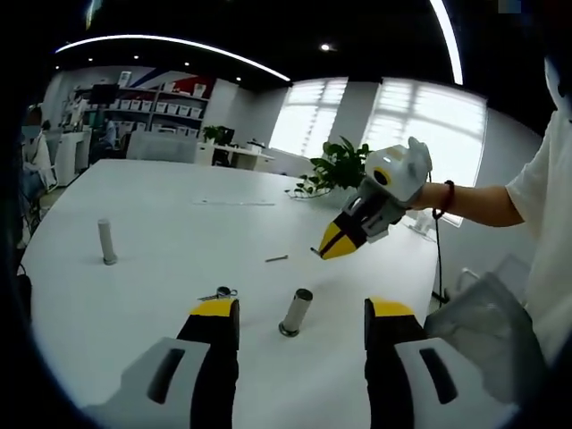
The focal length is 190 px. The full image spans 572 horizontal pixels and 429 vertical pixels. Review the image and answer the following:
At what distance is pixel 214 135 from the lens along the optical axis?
9.586 feet

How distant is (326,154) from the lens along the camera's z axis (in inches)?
38.13

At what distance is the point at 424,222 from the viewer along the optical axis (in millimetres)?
1325

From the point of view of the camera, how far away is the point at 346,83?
272.7cm

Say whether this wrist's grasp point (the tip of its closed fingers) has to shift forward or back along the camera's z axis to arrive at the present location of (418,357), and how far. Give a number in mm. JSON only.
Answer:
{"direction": "back", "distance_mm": 70}

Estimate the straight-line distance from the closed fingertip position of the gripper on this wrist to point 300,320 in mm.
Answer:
98

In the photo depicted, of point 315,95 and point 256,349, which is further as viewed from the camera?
point 315,95

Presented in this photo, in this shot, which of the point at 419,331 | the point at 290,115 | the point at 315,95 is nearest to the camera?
the point at 419,331

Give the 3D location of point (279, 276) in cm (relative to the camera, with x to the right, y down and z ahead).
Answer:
(-3.3, 9.7, 30.4)

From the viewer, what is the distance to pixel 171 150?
0.84 meters

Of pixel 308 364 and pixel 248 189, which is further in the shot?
pixel 248 189

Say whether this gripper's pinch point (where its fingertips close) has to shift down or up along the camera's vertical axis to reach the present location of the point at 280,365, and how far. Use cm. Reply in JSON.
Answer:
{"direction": "down", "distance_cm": 9.6}

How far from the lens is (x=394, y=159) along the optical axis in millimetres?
191

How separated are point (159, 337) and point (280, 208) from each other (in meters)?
0.55

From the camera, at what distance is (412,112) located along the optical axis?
6.702ft

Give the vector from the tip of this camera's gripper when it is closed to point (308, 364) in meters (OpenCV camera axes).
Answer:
(0.007, 0.103, 0.048)

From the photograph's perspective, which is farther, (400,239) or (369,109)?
(369,109)

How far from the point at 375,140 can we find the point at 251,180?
7.552 ft

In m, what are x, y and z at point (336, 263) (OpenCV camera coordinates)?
(0.084, 0.101, 0.410)

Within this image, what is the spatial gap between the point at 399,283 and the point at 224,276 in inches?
15.24

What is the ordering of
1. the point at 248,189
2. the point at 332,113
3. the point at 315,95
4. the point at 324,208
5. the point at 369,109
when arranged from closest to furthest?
the point at 248,189 < the point at 324,208 < the point at 369,109 < the point at 332,113 < the point at 315,95

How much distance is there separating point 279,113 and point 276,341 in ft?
15.72

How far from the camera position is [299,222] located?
589 millimetres

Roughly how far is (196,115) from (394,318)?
5.60 m

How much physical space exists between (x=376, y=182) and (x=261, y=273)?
0.22 m

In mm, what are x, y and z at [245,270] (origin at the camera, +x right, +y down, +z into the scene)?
(-87, 84, 290)

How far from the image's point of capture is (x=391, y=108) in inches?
89.25
